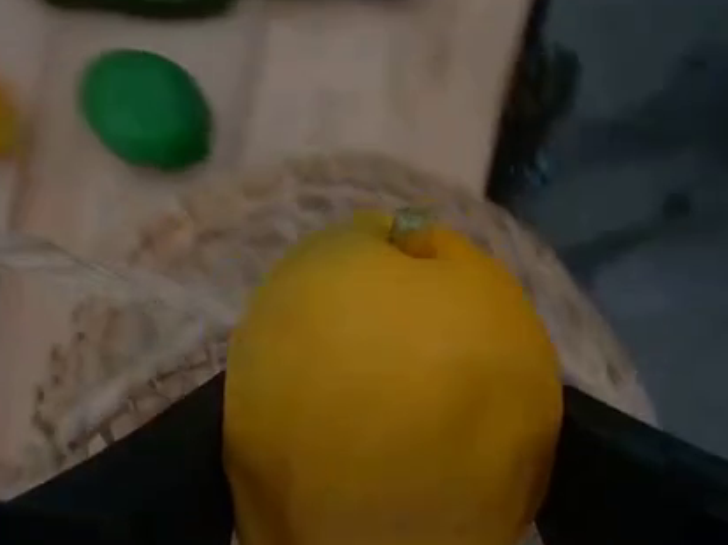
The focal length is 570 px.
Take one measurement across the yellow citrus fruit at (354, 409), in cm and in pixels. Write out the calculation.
Actual size: about 5.0 cm
Edge pixels: (224, 409), (561, 409)
Size in pixels = 561 - 224 = 337 px
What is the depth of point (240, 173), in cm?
40.9
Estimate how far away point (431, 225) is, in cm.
9.1
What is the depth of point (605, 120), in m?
1.439
